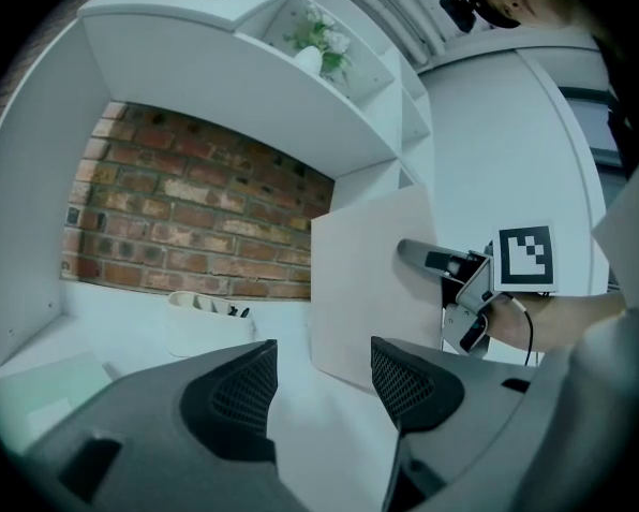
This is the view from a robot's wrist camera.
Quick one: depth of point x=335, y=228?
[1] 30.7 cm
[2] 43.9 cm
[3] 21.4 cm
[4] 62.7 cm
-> [1]
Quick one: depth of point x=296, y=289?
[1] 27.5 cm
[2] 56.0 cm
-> [2]
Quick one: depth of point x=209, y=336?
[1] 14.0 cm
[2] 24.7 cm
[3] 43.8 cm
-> [2]
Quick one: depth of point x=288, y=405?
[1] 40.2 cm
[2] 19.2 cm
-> [2]
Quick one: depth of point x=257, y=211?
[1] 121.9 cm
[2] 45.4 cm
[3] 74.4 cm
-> [2]
